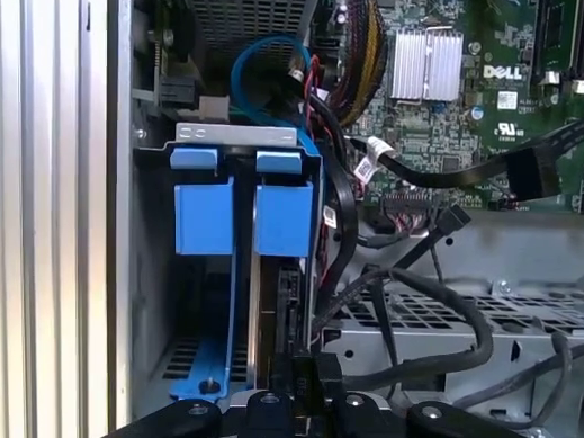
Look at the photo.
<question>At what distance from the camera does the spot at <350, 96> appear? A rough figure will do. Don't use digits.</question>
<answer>Nine inches.</answer>
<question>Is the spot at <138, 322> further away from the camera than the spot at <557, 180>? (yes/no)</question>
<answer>Yes.</answer>
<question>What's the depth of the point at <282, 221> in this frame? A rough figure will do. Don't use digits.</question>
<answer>Six inches.</answer>
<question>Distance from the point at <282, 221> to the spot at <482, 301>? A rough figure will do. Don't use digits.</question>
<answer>Eight inches.</answer>
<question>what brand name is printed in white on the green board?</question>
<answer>it says dell.</answer>
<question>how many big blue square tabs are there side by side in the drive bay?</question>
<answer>there are two of them.</answer>
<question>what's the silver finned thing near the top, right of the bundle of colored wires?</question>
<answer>a heatsink</answer>
